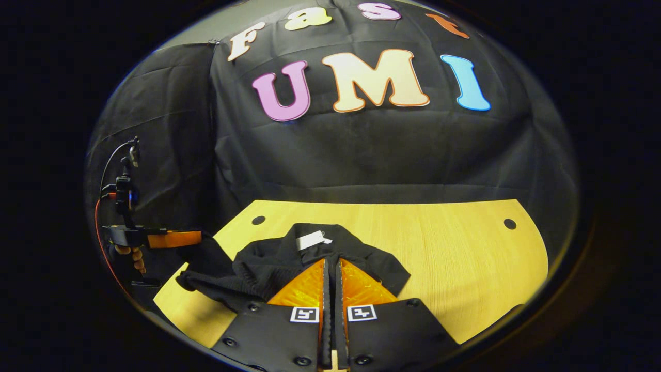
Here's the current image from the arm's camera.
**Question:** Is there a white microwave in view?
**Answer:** no

**Question:** If I drew a straight line from the surface at 320,217 to the surface at 235,127, how long would it be? No need to be exact.
**Answer:** 738 mm

**Question:** In this photo, does the surface at 365,298 lie less than 190 mm from the point the shot was taken from?
**Answer:** yes

**Question:** How far does the camera sit from the table seen at 465,247? No need to be exact.
**Answer:** 294 mm

